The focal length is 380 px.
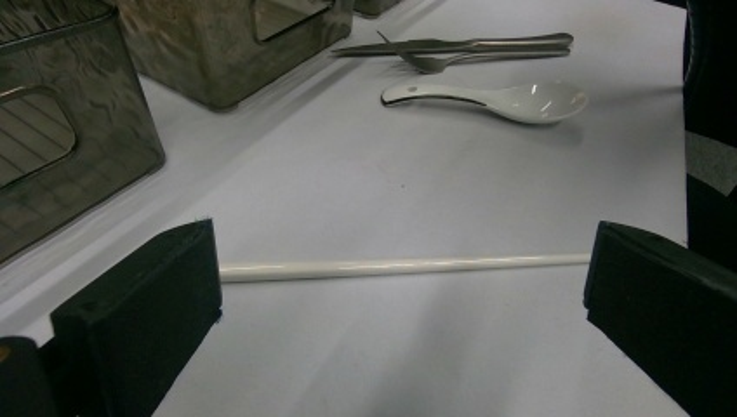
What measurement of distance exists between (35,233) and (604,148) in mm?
316

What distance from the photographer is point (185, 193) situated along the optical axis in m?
0.19

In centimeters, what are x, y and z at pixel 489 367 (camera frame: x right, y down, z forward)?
(4.8, 6.3, 14.9)

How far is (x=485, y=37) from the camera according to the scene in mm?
339

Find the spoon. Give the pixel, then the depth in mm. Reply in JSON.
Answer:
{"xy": [485, 98], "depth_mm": 260}

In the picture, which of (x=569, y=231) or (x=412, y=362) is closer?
(x=412, y=362)

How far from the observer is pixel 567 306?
0.17 meters

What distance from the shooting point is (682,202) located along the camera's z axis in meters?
0.22

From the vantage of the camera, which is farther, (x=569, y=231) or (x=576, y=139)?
(x=576, y=139)

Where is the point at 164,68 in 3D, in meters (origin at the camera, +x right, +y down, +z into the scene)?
(-0.125, -0.086, 0.229)

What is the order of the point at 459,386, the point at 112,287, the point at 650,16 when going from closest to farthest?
the point at 112,287 → the point at 459,386 → the point at 650,16

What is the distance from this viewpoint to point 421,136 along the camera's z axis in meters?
0.24

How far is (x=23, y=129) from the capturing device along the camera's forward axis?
201 millimetres

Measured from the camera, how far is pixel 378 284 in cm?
16.8

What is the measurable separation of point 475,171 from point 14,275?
223 mm

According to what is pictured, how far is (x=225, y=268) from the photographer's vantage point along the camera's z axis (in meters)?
0.16

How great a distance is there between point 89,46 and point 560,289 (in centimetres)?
22.4

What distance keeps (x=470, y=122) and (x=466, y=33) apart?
0.14m
